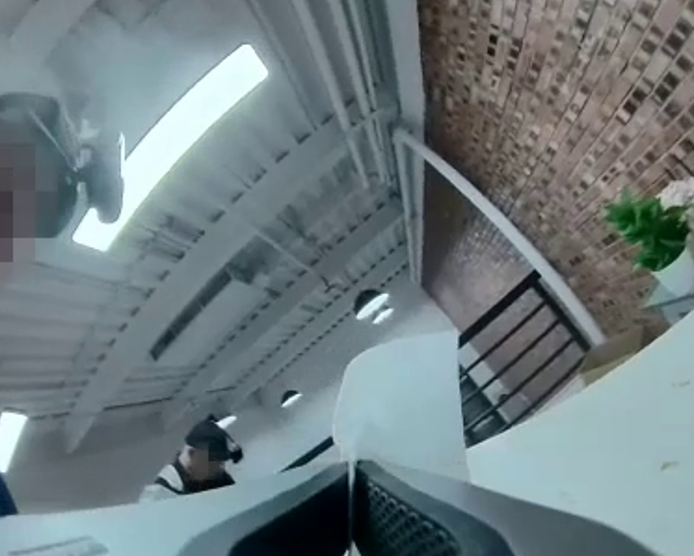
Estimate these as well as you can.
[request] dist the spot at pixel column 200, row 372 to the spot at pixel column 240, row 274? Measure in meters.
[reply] 2.15
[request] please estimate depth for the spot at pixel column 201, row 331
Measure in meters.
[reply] 2.69
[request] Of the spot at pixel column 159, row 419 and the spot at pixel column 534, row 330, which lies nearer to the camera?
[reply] spot at pixel column 534, row 330
